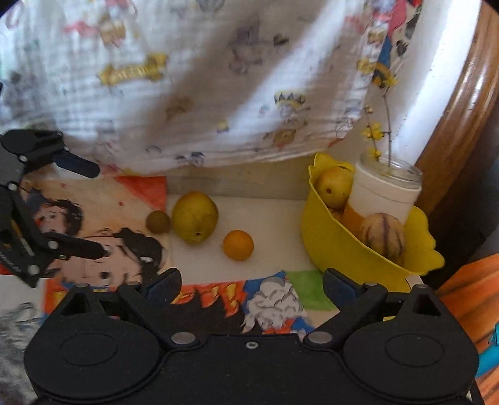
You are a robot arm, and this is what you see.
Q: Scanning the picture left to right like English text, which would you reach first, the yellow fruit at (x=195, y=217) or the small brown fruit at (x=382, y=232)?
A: the yellow fruit
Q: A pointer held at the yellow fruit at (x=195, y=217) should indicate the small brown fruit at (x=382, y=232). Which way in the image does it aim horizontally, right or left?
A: right
